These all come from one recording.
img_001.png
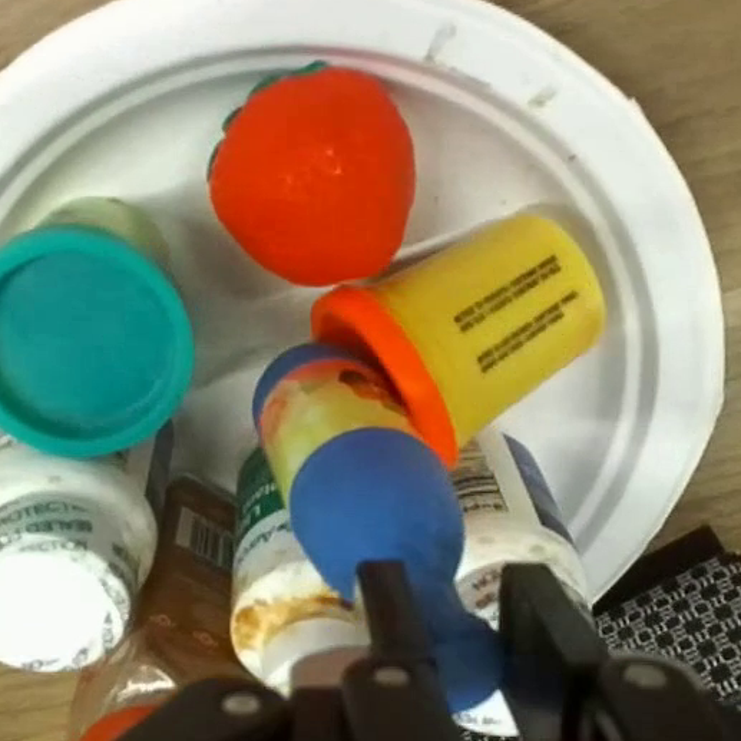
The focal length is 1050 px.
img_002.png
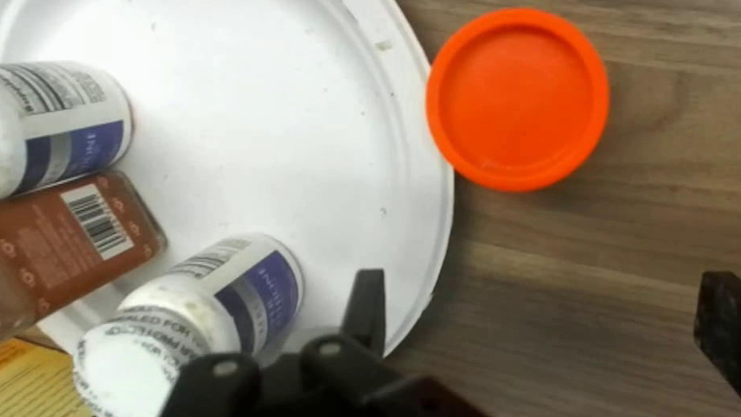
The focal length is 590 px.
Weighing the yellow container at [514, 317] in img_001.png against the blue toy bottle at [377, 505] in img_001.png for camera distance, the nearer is the blue toy bottle.
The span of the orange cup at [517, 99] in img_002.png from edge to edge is 51mm.
